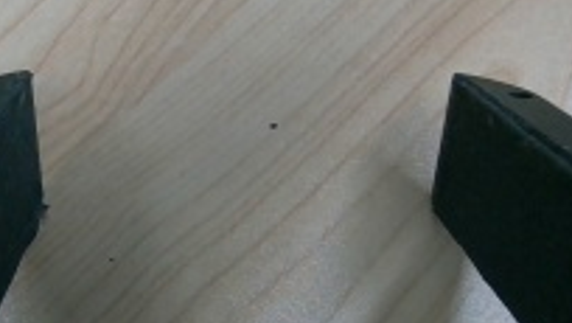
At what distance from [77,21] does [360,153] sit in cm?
6.0

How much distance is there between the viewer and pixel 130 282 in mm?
97

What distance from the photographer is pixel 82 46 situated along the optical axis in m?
0.113

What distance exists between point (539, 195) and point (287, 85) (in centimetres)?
5.4

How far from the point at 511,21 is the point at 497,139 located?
0.192 feet

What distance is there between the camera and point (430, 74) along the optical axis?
121 mm

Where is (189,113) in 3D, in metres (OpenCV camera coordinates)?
(-0.018, -0.009, 0.110)

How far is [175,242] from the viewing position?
101mm

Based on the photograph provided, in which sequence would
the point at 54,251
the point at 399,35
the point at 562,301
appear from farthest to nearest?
the point at 399,35, the point at 54,251, the point at 562,301

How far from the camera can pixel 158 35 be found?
0.380 feet

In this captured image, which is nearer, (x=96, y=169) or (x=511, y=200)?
(x=511, y=200)

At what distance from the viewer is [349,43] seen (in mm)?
121

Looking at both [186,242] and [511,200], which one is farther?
[186,242]

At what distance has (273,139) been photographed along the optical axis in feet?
0.363

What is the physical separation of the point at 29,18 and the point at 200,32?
3.4 centimetres

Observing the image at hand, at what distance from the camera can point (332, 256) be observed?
10.4 cm

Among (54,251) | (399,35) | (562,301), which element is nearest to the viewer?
(562,301)

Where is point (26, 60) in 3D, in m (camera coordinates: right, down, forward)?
(-0.049, -0.019, 0.110)

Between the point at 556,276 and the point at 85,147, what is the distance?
0.074m

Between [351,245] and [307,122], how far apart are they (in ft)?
0.078

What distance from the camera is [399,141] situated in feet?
0.375

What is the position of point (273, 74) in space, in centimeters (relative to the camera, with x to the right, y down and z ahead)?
(-0.3, -1.7, 11.6)

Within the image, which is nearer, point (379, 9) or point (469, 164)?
point (469, 164)
